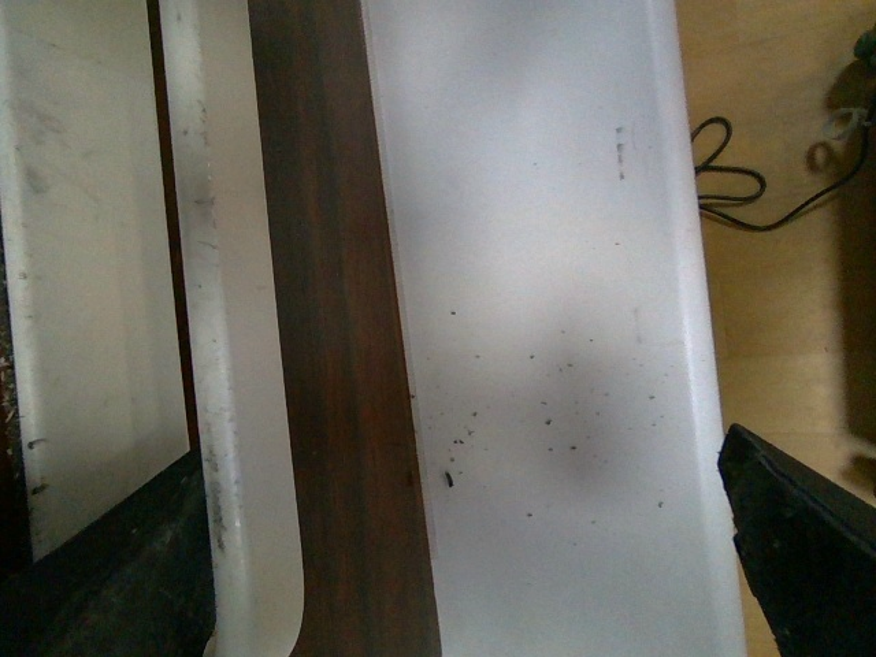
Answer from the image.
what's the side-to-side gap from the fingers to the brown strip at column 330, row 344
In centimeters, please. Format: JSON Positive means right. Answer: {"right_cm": -4.8}
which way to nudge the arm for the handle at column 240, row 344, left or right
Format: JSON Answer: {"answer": "left"}
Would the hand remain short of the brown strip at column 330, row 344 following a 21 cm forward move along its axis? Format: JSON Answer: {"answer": false}
